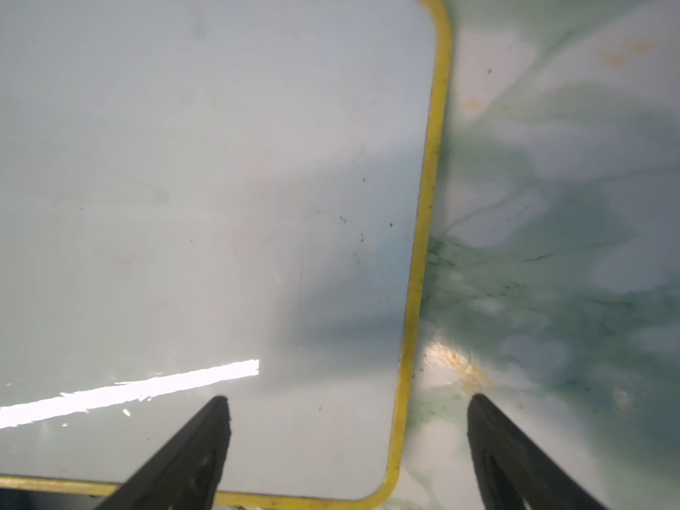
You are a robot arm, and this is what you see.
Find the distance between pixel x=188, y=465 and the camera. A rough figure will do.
8 cm

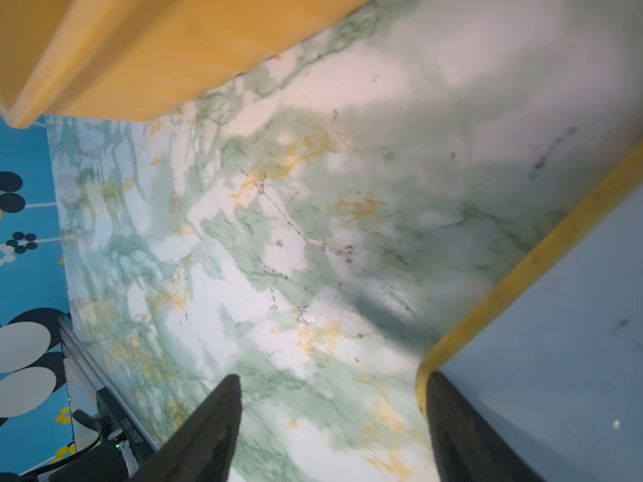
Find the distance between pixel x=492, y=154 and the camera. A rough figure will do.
8 cm

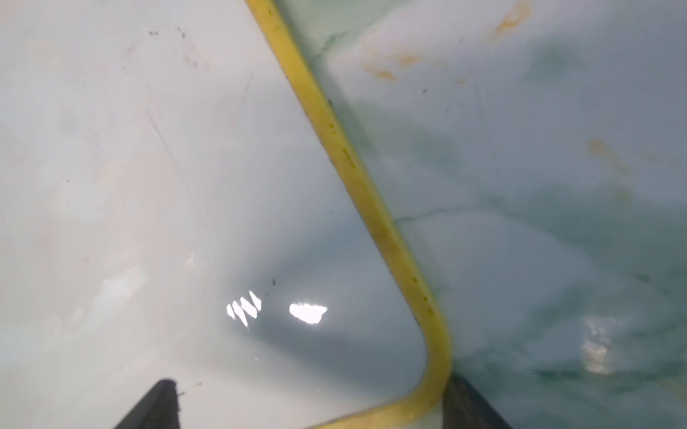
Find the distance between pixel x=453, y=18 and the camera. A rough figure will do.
9 cm

